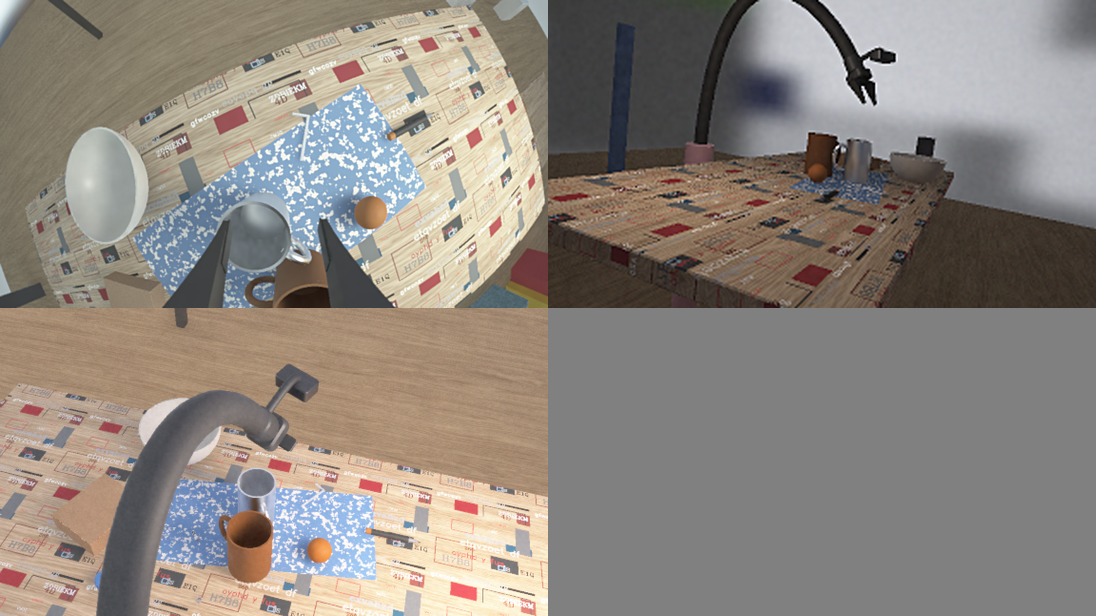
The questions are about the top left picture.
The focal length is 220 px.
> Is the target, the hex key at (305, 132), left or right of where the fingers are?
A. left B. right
B.
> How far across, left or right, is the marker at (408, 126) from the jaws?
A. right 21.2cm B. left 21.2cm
A.
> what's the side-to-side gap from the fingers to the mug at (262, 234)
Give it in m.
left 0.015m
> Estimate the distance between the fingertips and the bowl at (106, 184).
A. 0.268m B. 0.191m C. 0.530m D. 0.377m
D.
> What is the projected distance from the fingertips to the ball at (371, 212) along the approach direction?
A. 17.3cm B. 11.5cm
B.
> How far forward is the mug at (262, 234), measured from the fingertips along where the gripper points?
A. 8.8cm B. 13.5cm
B.
